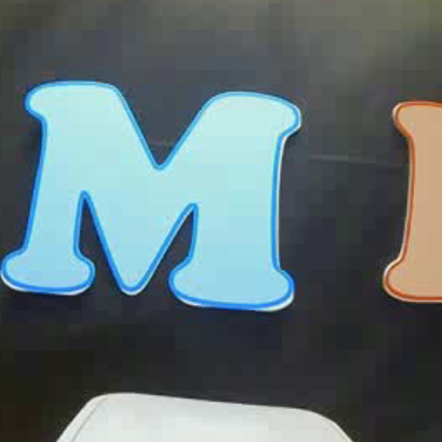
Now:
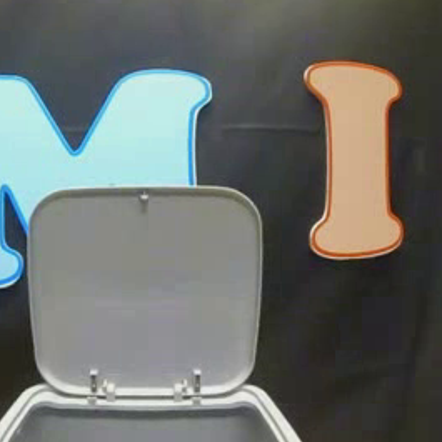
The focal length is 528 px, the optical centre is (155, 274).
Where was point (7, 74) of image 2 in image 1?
[97, 81]
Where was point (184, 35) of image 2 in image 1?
[276, 61]
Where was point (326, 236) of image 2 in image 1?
[399, 276]
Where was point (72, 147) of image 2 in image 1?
[157, 161]
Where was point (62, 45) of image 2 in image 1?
[154, 59]
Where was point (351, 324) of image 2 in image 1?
[411, 366]
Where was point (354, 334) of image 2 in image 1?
[413, 377]
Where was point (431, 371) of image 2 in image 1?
out of view
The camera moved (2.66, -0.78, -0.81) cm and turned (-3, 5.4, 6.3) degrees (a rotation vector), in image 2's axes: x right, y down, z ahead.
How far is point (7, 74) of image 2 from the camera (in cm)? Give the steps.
Same point in image 1: (97, 81)
Lens distortion: too large to triangulate
Depth by eye: about 61.5 cm
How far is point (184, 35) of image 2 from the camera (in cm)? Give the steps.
Same point in image 1: (276, 61)
Lens distortion: too large to triangulate
Depth by eye: about 63.0 cm
